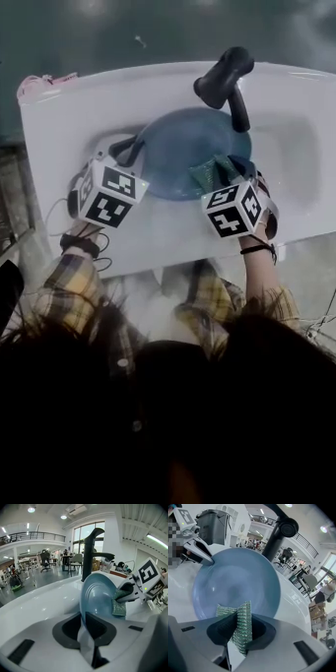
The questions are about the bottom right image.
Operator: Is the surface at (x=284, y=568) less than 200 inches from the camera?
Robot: Yes.
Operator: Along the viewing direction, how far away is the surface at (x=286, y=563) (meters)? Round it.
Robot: Close to 2.34 meters.
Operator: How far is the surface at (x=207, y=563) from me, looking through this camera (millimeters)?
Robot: It's about 103 millimeters away.
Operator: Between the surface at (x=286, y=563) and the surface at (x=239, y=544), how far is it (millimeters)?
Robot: Close to 2861 millimeters.
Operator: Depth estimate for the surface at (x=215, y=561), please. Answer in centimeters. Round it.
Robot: About 12 centimeters from the camera.
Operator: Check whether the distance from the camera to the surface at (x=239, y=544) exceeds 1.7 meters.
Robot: Yes.
